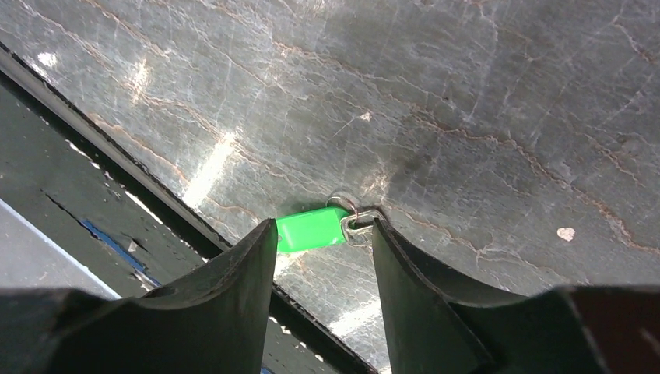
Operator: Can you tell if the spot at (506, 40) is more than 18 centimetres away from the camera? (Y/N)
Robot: N.
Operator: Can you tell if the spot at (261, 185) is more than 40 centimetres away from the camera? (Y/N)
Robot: N.
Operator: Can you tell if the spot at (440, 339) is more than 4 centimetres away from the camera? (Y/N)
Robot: Y.
